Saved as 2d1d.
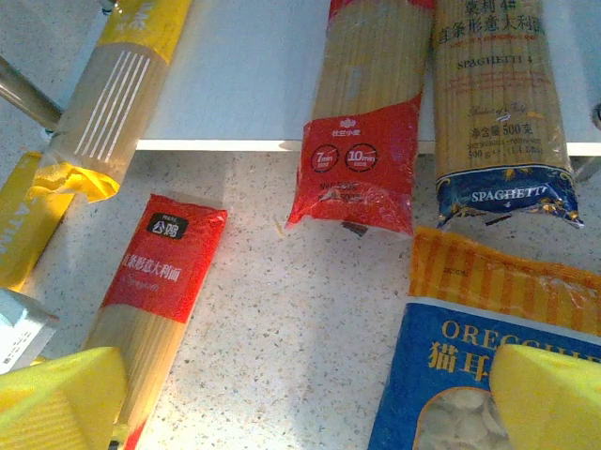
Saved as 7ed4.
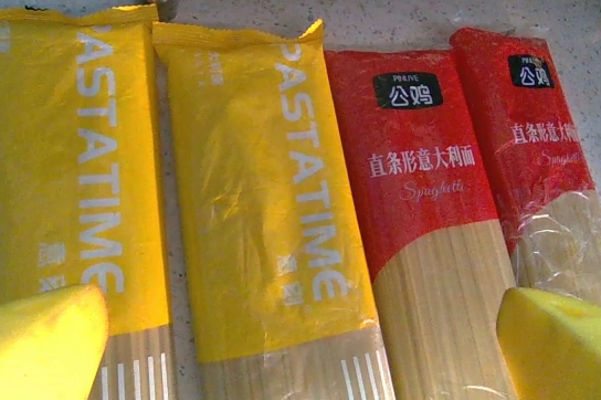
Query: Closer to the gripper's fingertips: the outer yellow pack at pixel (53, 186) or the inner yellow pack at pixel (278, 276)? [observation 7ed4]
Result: The inner yellow pack
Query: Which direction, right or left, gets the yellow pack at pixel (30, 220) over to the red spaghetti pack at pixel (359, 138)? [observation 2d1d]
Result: Right
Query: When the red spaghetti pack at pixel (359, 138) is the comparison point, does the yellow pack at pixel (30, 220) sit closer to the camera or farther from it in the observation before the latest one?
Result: Farther
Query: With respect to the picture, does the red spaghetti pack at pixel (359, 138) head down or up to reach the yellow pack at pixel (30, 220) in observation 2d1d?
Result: Down
